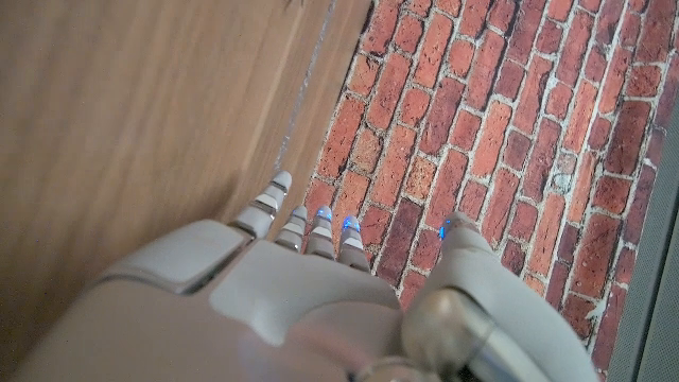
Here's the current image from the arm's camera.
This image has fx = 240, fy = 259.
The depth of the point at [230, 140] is 0.168 m.
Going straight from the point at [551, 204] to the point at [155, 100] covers 0.756 m.
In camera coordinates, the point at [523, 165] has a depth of 0.574 m.
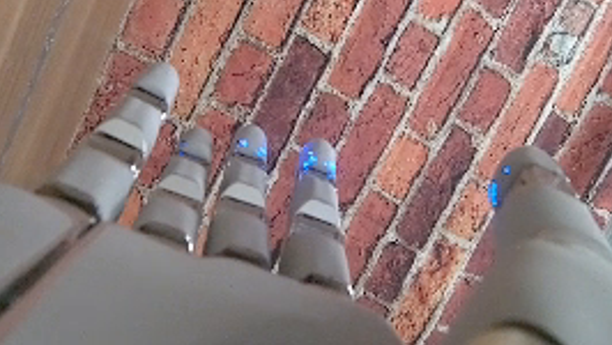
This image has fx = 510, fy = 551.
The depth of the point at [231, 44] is 0.681 m.
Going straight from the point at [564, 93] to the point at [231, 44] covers 0.518 m.
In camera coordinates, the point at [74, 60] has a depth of 0.511 m.
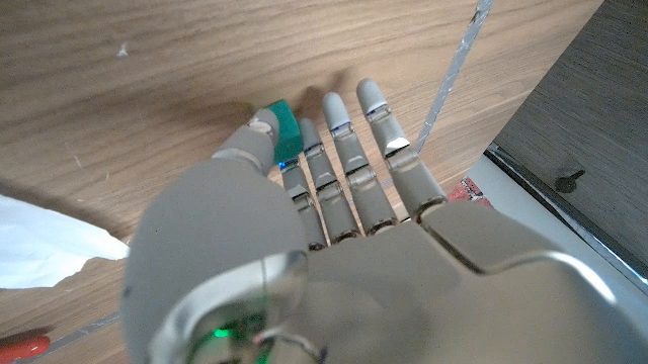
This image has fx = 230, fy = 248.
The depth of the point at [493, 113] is 0.330 m.
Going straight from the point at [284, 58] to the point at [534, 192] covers 1.800 m.
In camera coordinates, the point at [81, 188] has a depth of 0.133 m.
